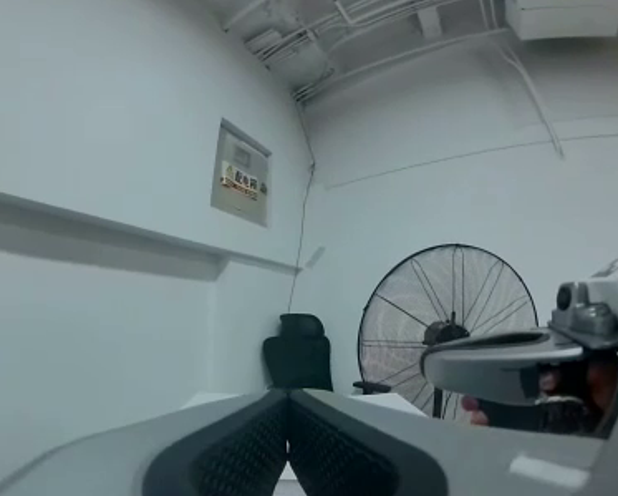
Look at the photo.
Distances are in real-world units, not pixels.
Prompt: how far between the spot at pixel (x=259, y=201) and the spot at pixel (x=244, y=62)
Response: approximately 1.06 metres

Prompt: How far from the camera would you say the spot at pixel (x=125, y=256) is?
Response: approximately 0.90 metres

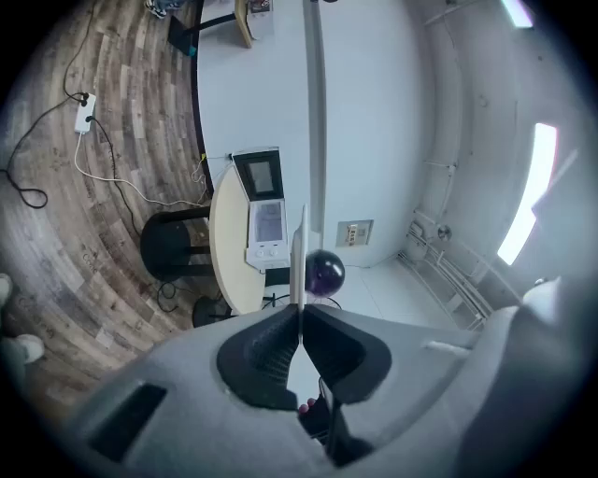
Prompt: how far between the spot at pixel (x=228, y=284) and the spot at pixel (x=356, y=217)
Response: approximately 1.77 metres

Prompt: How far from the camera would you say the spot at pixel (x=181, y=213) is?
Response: approximately 0.86 metres

